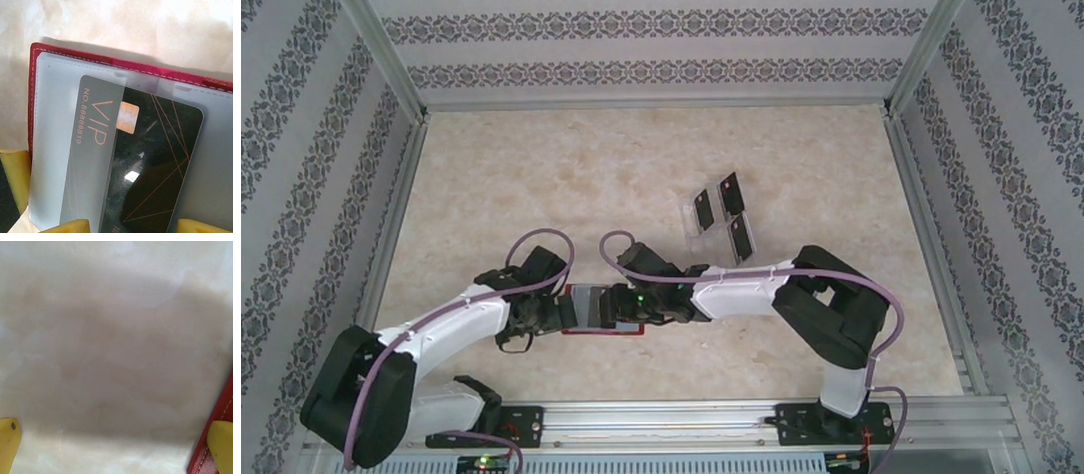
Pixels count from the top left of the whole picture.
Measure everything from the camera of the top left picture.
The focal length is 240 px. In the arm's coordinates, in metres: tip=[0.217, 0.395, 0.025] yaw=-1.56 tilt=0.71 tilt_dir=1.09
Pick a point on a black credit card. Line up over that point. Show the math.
Black credit card: at (141, 175)
Where the gripper would land: (140, 226)
Offset right in the picture ≈ 0.000 m
Offset up in the picture ≈ 0.022 m
Picture right, in the arm's axes = (cos(yaw), sin(yaw)) = (cos(-1.56), sin(-1.56)) = (0.011, -1.000)
Picture up, in the arm's axes = (-sin(yaw), cos(yaw)) = (1.000, 0.011)
Move = offset right · picture right + offset up · picture up = 0.000 · (0.011, -1.000) + 0.022 · (1.000, 0.011) = (0.022, 0.000) m
New position = tip + move = (0.217, 0.395) + (0.022, 0.000) = (0.239, 0.395) m
Distance to move = √(0.022² + 0.000²) = 0.022 m
Lined up already (within 0.02 m)? 0.022 ≥ 0.02, so no
